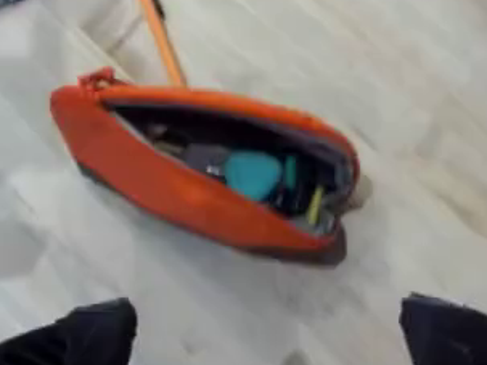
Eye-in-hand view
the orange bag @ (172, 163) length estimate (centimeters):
22.2
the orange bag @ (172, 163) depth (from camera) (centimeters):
37.4
